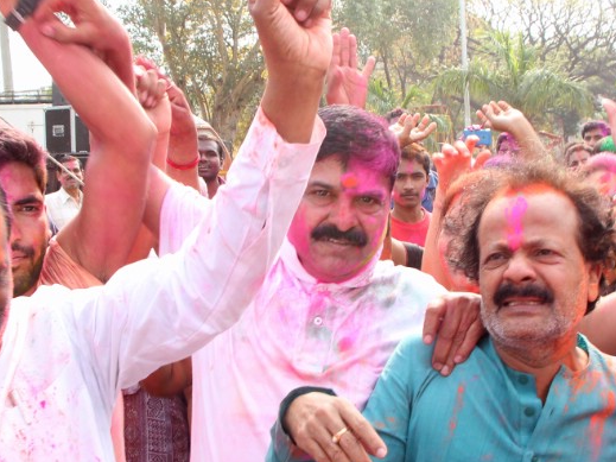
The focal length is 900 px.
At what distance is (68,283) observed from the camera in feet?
8.17

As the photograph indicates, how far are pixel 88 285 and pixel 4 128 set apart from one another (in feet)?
2.00

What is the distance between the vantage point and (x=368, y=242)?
2.39 meters

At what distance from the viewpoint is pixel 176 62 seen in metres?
22.3

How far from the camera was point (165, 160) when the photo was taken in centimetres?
296

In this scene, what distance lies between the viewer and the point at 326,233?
7.77 feet

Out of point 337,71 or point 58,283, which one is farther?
point 337,71

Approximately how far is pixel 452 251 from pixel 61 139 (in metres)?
7.81

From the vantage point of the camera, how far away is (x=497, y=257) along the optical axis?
2.15m

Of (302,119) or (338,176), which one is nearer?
(302,119)

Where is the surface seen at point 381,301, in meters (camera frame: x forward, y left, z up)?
(2.38, -0.20, -0.19)

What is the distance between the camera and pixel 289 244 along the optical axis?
2.43 m

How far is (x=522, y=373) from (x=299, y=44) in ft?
3.16

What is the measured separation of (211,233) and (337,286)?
754 millimetres

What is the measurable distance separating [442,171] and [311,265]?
4.16 feet

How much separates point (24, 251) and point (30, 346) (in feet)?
2.33

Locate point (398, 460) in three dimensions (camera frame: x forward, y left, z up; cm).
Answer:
(206, -21, -53)

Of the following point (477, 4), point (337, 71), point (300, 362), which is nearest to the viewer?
point (300, 362)

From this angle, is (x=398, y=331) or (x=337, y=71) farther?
(x=337, y=71)

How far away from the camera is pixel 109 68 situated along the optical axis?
90.6 inches

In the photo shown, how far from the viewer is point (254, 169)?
1.64m

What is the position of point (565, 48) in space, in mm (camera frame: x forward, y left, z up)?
(34046, -9721, 6885)

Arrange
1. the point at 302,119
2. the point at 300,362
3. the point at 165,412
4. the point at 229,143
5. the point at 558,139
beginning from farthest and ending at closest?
1. the point at 229,143
2. the point at 558,139
3. the point at 165,412
4. the point at 300,362
5. the point at 302,119
